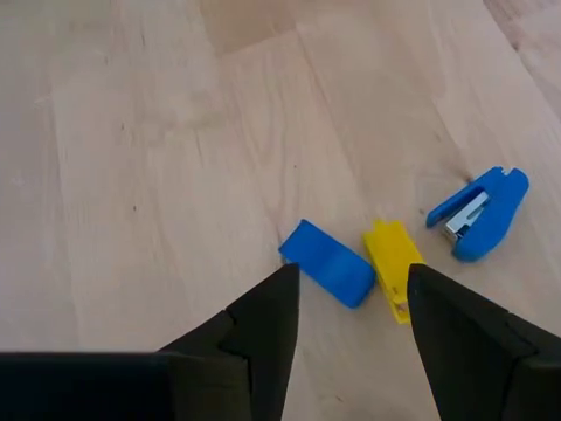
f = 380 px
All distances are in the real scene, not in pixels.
Please compute the straight-line distance between the point at (178,328) and the point at (427,34).
18.8 cm
Estimate depth: the point at (178,328).
16.9 cm
How long would a straight line from the point at (97,124) to the point at (516,23) be?
22.6 cm
Tell me the distance from the viewpoint to the point at (230,80).
20.7 cm
